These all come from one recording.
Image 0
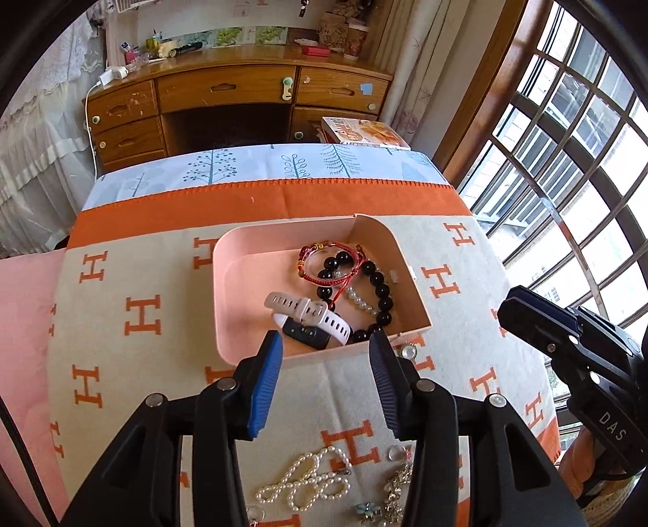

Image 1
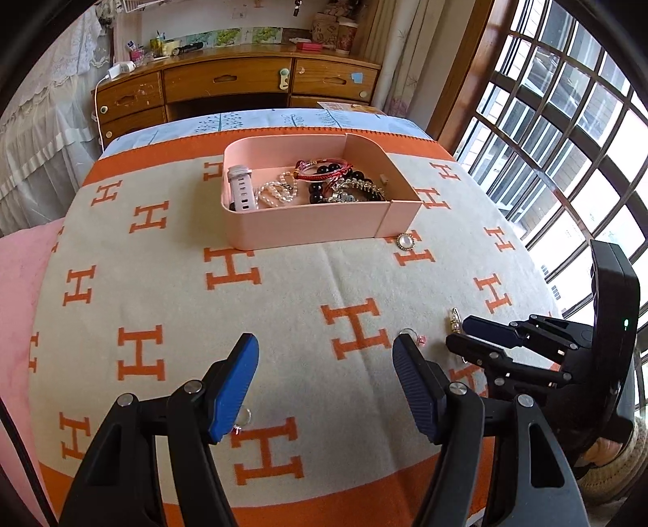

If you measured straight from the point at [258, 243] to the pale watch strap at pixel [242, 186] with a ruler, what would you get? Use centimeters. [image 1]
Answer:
5.1 cm
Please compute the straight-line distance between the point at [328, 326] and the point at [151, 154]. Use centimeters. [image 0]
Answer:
104.0 cm
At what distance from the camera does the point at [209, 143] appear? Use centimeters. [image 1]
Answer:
30.7 cm
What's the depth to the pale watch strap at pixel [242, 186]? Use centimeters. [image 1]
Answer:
18.2 cm
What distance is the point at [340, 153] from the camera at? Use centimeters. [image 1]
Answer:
29.2 cm
